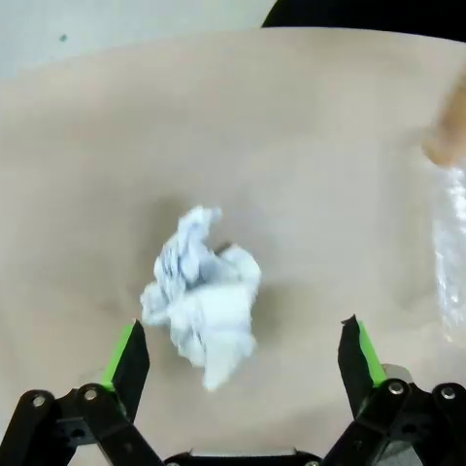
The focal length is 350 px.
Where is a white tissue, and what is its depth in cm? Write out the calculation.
Pixel: (203, 291)
Endpoints: (163, 246), (254, 342)
Apparent size = √((254 - 163)² + (342 - 246)²) = 132 px
Actual size ≈ 5.4 cm
Depth = focal length × actual size / apparent size = 350 × 5.4 / 132 = 14.3 cm
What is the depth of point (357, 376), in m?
0.110
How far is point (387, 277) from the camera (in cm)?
19.0
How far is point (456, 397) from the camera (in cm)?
7.9
